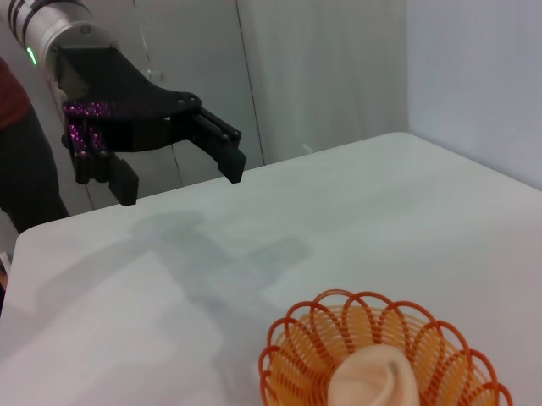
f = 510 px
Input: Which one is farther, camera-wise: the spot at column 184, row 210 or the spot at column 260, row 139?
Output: the spot at column 260, row 139
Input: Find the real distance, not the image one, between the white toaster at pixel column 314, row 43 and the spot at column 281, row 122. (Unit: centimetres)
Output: not in this picture
